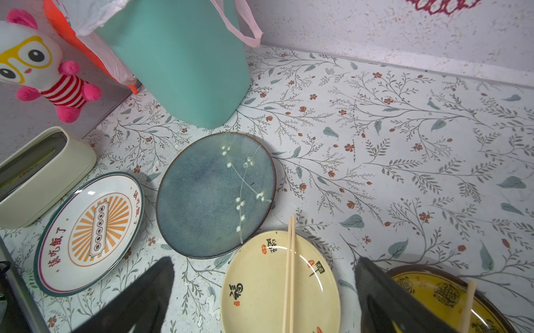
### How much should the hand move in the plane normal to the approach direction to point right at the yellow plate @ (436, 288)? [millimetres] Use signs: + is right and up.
(203, -136)

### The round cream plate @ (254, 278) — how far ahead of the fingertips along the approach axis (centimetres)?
10.6

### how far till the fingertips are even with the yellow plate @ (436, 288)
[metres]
0.075

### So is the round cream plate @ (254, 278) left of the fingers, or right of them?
left

